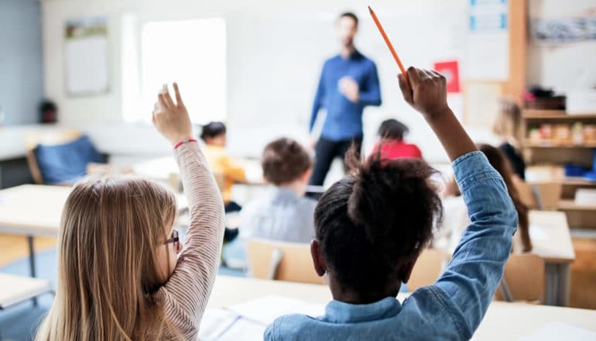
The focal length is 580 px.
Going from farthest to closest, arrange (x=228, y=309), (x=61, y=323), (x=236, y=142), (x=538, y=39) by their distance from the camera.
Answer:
1. (x=236, y=142)
2. (x=538, y=39)
3. (x=228, y=309)
4. (x=61, y=323)

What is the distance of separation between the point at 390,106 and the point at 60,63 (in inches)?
163

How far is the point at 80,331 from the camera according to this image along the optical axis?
103 cm

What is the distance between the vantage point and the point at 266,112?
6.05 metres

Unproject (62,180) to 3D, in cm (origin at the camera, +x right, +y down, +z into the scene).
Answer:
(-251, 11, 619)

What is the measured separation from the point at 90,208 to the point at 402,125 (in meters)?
2.40

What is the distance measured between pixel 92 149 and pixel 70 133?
307 millimetres

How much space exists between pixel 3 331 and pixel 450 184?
248 centimetres

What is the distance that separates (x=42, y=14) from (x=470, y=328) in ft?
24.4

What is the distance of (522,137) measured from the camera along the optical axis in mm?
5172

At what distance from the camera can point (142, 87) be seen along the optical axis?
22.7 ft

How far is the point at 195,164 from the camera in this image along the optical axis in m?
1.27

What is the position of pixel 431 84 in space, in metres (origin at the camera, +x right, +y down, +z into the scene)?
(0.19, -0.12, 0.85)

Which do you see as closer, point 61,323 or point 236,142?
point 61,323

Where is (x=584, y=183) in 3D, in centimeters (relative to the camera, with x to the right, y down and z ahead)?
(244, 11, 496)

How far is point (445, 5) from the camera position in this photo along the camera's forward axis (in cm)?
531

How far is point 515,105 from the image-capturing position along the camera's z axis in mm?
5055

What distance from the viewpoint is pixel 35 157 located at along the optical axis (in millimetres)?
6172

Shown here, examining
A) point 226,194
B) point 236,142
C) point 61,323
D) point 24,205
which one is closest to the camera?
point 61,323

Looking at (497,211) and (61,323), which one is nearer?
(497,211)

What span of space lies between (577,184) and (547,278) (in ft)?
10.5

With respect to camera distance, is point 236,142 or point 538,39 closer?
point 538,39

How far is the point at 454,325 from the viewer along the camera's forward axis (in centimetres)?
83
